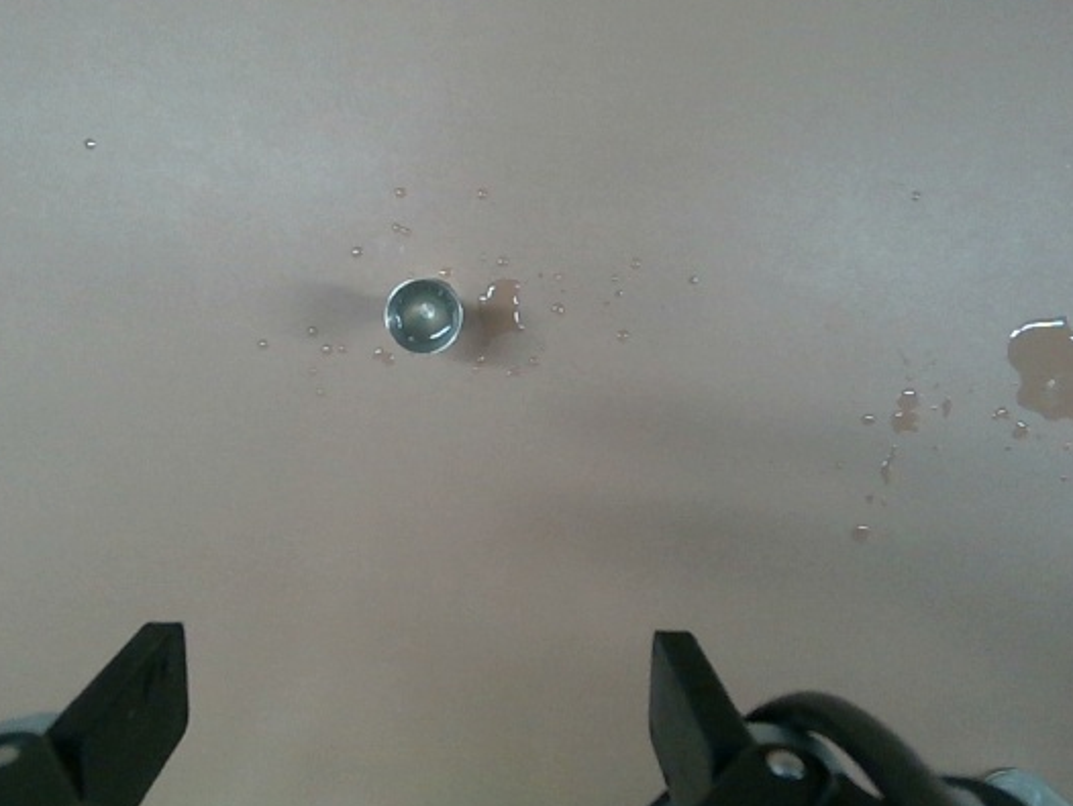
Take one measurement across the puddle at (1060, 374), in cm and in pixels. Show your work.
Real size ≈ 8.0 cm
Endpoints: (1060, 319), (1060, 419)
Size in pixels = 419 − 319 = 100 px
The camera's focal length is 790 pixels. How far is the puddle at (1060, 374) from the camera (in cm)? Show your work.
Depth = focal length × real size / size in pixels = 790 × 8.0 / 100 = 63.2 cm
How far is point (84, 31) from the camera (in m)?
0.580
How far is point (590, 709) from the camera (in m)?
0.654
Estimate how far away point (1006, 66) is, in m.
0.585
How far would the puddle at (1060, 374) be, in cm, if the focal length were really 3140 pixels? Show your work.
Depth = focal length × real size / size in pixels = 3140 × 8.0 / 100 = 251.2 cm
